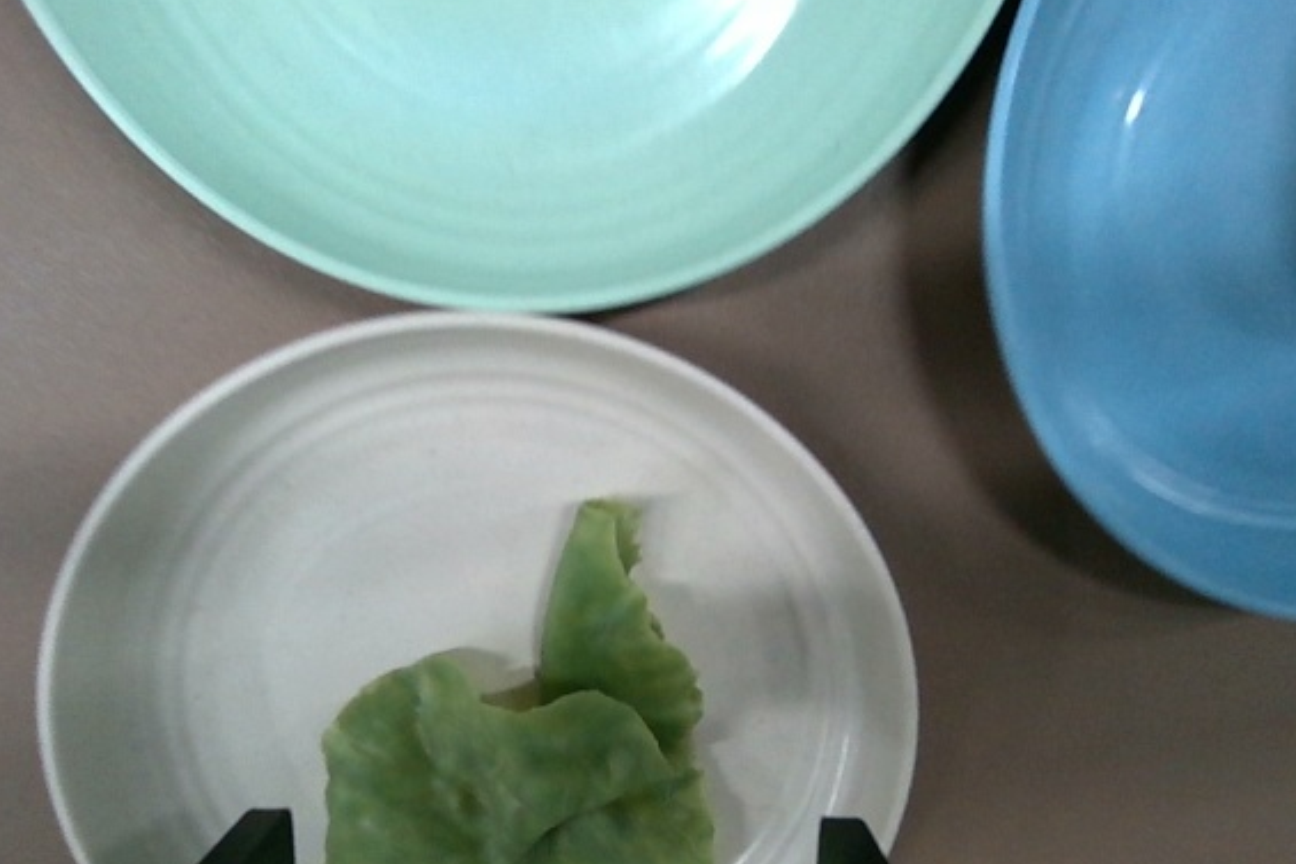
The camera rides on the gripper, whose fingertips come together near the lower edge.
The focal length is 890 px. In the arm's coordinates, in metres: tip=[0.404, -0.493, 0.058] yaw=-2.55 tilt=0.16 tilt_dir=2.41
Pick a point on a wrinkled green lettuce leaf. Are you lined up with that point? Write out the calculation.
Wrinkled green lettuce leaf: at (521, 855)
Spot straight below the gripper: (560, 753)
Error right in the image ≈ -0.010 m
Error up in the image ≈ -0.035 m
Image right, in the arm's axes = (cos(yaw), sin(yaw)) = (cos(-2.55), sin(-2.55)) = (-0.830, -0.558)
Image up, in the arm's axes = (-sin(yaw), cos(yaw)) = (0.558, -0.830)
Move = error right × image right + error up × image up = -0.010 × (-0.830, -0.558) + (-0.035) × (0.558, -0.830) = (-0.011, 0.035) m
Goal = tip + move = (0.404, -0.493) + (-0.011, 0.035) = (0.393, -0.458) m
Length of the move = √((-0.011)² + 0.035²) = 0.037 m
Lined up (within 0.02 m)? 0.037 ≥ 0.02, so no
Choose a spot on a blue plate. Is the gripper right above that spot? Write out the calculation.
Blue plate: at (1164, 186)
Spot straight below the gripper: (560, 753)
Error right in the image ≈ 0.135 m
Error up in the image ≈ 0.122 m
Image right, in the arm's axes = (cos(yaw), sin(yaw)) = (cos(-2.55), sin(-2.55)) = (-0.830, -0.558)
Image up, in the arm's axes = (-sin(yaw), cos(yaw)) = (0.558, -0.830)
Move = error right × image right + error up × image up = 0.135 × (-0.830, -0.558) + 0.122 × (0.558, -0.830) = (-0.044, -0.177) m
Goal = tip + move = (0.404, -0.493) + (-0.044, -0.177) = (0.360, -0.670) m
Length of the move = √((-0.044)² + (-0.177)²) = 0.182 m
Lined up (within 0.02 m)? 0.182 ≥ 0.02, so no
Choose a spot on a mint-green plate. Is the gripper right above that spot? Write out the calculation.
Mint-green plate: at (531, 136)
Spot straight below the gripper: (560, 753)
Error right in the image ≈ -0.002 m
Error up in the image ≈ 0.134 m
Image right, in the arm's axes = (cos(yaw), sin(yaw)) = (cos(-2.55), sin(-2.55)) = (-0.830, -0.558)
Image up, in the arm's axes = (-sin(yaw), cos(yaw)) = (0.558, -0.830)
Move = error right × image right + error up × image up = -0.002 × (-0.830, -0.558) + 0.134 × (0.558, -0.830) = (0.076, -0.110) m
Goal = tip + move = (0.404, -0.493) + (0.076, -0.110) = (0.480, -0.603) m
Length of the move = √(0.076² + (-0.110)²) = 0.134 m
Lined up (within 0.02 m)? 0.134 ≥ 0.02, so no
